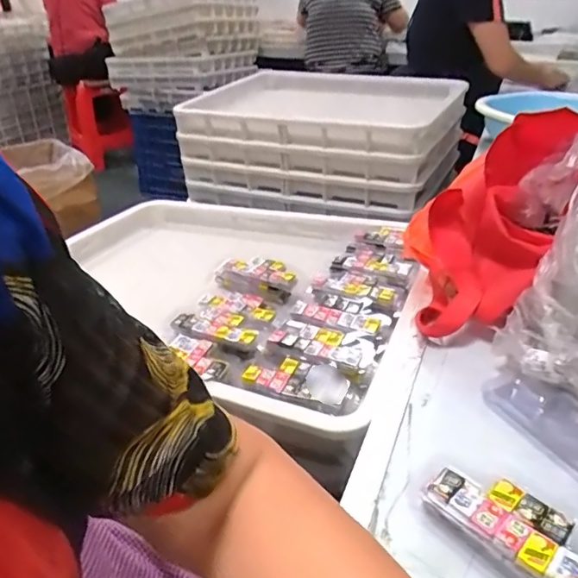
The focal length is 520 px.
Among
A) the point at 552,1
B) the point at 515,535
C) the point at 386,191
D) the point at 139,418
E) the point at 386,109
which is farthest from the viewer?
the point at 552,1

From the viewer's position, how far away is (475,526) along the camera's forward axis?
34.9 centimetres

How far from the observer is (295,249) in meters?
0.94

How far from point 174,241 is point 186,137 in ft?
1.17

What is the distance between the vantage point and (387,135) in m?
1.04

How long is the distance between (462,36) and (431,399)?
1.35 m

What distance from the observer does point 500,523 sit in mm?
346

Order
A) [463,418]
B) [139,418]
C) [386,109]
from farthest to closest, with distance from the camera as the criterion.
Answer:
[386,109], [463,418], [139,418]

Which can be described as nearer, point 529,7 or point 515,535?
point 515,535

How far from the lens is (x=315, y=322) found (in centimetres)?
67.5

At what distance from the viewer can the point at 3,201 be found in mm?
194

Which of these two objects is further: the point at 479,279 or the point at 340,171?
the point at 340,171

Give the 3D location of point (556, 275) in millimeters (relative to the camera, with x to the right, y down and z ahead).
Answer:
(229, -11, 445)

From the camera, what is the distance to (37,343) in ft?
0.67

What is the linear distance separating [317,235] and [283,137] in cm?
31.7

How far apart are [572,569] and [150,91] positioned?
2.31m

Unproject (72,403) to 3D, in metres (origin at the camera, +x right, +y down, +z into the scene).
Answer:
(-0.091, 0.048, 0.219)

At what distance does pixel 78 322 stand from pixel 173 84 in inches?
83.69

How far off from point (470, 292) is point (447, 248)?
6.4cm

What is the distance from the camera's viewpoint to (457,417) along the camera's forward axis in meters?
0.47

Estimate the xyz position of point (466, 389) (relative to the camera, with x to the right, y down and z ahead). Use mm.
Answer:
(168, 95, 492)

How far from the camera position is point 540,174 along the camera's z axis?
0.55 m
